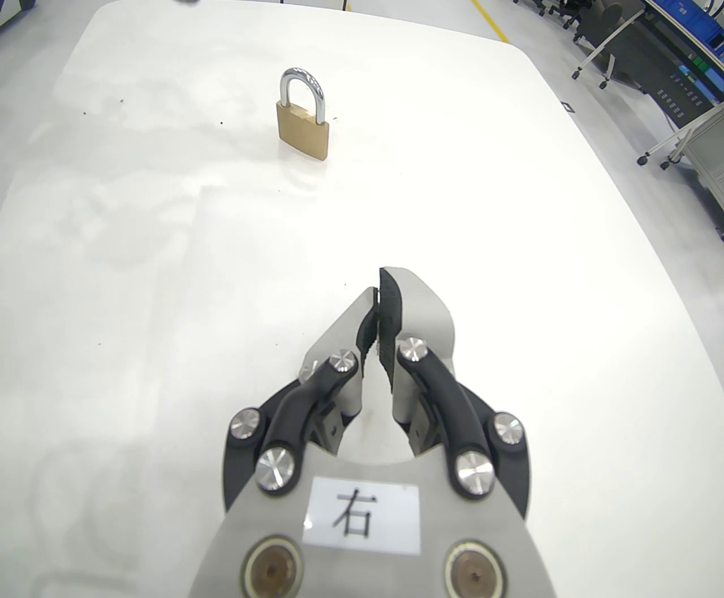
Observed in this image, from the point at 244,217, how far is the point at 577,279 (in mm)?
290

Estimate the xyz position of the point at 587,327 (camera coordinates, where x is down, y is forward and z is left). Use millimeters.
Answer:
(38, 217, -188)

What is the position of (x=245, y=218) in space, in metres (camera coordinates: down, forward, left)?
(-0.048, 0.199, 0.087)

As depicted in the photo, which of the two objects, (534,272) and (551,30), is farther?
(551,30)

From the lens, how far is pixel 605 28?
7.163 ft

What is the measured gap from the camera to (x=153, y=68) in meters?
0.249

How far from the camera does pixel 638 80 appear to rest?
70.57 inches

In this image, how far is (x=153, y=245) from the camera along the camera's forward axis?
7.03 inches

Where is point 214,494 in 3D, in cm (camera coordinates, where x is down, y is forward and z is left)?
(11.0, 13.1, 7.7)

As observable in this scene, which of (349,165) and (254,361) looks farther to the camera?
(349,165)

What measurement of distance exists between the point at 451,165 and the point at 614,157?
231.4 centimetres

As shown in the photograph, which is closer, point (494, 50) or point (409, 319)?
point (409, 319)

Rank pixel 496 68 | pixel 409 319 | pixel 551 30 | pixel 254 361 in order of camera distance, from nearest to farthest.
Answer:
pixel 409 319 < pixel 254 361 < pixel 496 68 < pixel 551 30

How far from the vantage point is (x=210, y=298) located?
171 millimetres

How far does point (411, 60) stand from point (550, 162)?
21.1 cm

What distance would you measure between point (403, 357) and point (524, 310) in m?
0.182

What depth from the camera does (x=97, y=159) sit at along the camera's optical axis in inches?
7.77

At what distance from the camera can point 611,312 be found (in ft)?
0.751

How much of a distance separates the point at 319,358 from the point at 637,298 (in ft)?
1.044

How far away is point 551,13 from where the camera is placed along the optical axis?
2863 mm

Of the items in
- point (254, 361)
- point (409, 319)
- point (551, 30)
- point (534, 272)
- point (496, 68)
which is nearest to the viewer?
point (409, 319)

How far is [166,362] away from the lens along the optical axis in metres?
0.152

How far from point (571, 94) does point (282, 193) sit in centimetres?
282.7
